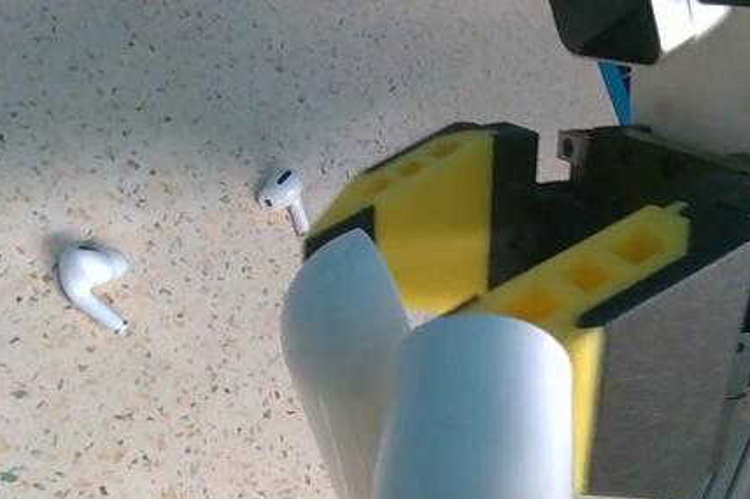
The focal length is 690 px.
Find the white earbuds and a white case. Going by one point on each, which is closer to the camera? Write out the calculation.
White earbuds: at (91, 279), depth ≈ 23.5 cm
White case: at (472, 463), depth ≈ 6.3 cm
Depths: 6.3 < 23.5
Closer: white case
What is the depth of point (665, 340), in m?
0.120
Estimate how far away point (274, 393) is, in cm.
29.4
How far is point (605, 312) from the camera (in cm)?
11.5
